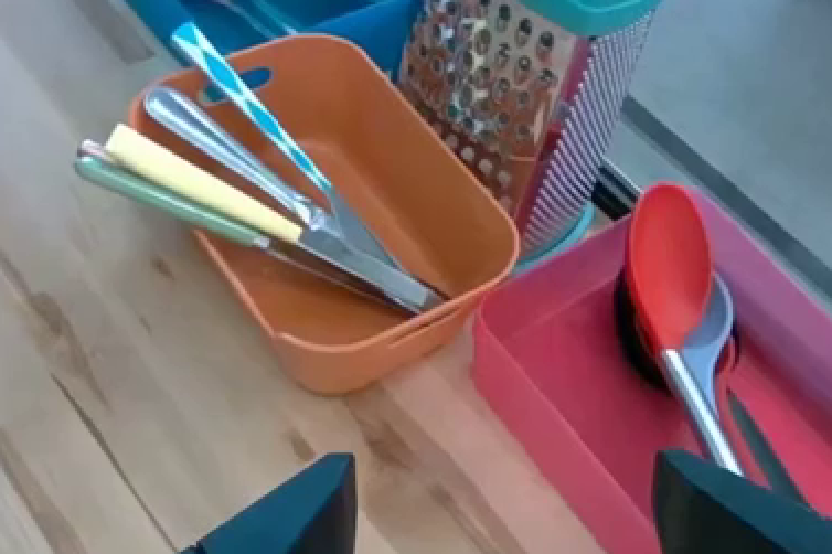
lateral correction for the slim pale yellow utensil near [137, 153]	0.175 m left
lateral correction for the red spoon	0.117 m right
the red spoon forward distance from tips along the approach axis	0.331 m
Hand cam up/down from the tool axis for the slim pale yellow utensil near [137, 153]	Up
